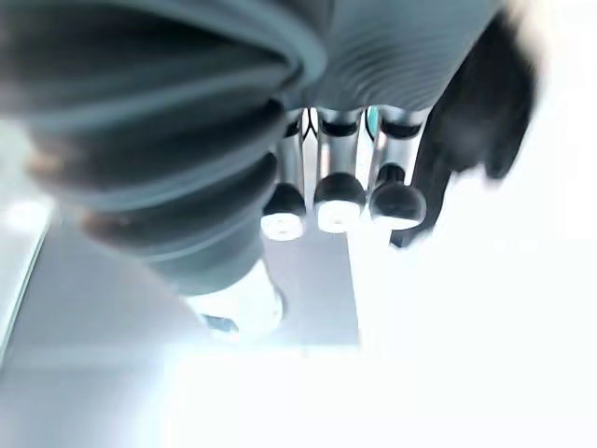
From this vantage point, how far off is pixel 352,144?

Roughly 5.0 in.

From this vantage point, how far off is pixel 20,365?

Roughly 34.9 in.

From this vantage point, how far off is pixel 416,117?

Roughly 4.4 in.

